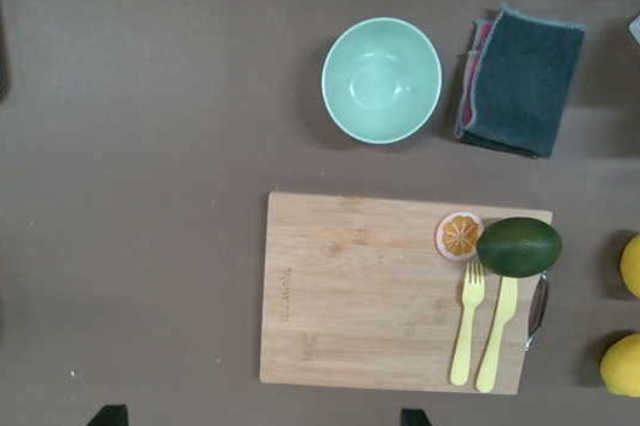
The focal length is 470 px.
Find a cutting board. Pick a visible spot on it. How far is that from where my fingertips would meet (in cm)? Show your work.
Where the fingertips would meet: pixel (268, 420), depth ≈ 16.4 cm
Cutting board: pixel (362, 309), depth ≈ 56.3 cm
Forward = object depth − fingertip depth = 56.3 − 16.4 = 39.9 cm
Right of the fingertips ≈ 8.6 cm
Down from the fingertips ≈ 1.1 cm
Distance = √(forward² + right² + down²) = √(39.9² + 8.6² + 1.1²) = 40.8 cm
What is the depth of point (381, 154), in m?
0.53
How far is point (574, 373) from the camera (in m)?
0.60
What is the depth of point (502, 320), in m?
0.56
